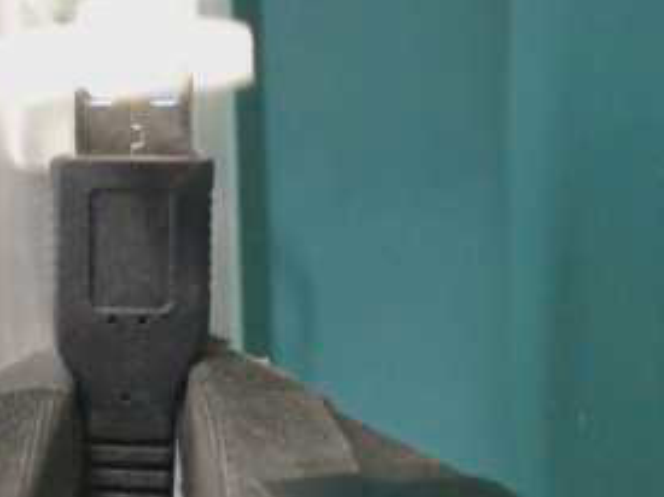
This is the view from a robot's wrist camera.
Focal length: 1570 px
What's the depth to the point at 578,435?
about 22.0 cm

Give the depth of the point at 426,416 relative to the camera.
about 21.4 cm

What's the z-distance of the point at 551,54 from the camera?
about 21.4 cm

